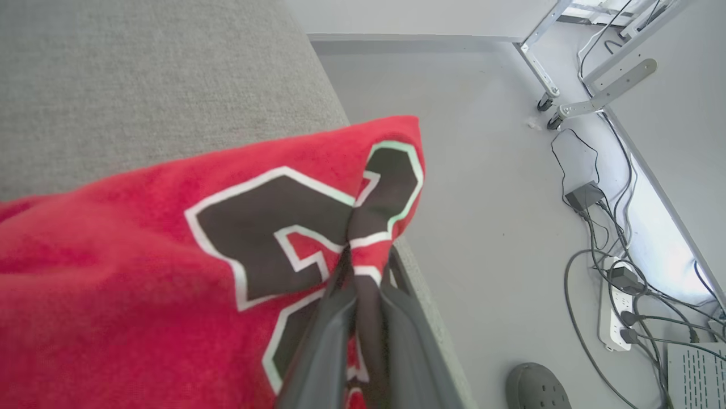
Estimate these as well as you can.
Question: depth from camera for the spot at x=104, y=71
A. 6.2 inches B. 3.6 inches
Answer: A. 6.2 inches

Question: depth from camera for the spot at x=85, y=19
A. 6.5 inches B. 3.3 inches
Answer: A. 6.5 inches

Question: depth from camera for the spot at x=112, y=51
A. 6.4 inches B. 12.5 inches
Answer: A. 6.4 inches

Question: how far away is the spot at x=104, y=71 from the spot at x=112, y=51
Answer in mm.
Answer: 15 millimeters

